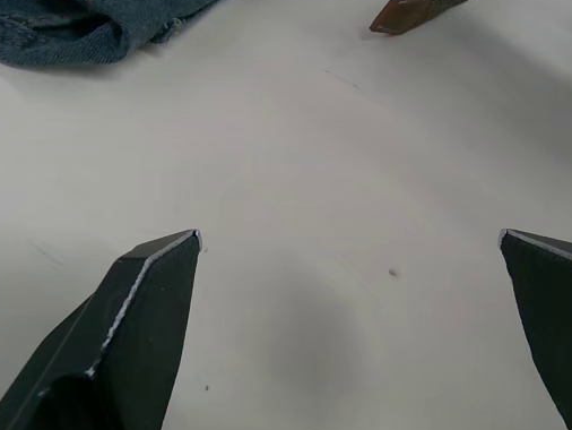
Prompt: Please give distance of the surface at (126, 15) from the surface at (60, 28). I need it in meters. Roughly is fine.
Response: Best guess: 0.03m.

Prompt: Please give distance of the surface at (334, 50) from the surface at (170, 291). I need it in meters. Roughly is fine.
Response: Best guess: 0.20m.

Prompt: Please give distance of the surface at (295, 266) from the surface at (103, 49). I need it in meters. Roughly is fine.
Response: Best guess: 0.11m.

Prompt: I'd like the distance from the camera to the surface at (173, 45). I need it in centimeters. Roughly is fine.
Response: About 21cm.

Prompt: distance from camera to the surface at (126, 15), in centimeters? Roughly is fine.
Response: 18cm, roughly.

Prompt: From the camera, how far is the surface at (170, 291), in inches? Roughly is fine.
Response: Around 3in.

